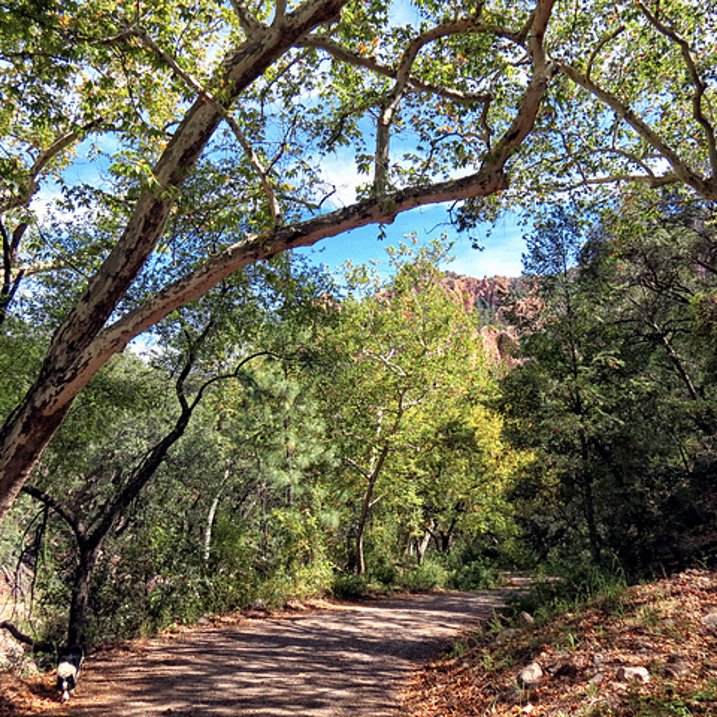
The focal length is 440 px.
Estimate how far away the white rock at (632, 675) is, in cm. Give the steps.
Edge pixels: (615, 673), (649, 675)
Physical span ~ 28.3 cm
Apparent span = sqrt((649 - 615)**2 + (675 - 673)**2) = 34 px
Distance = focal length * physical span / apparent span = 440 * 28.3 / 34 = 366.2 cm
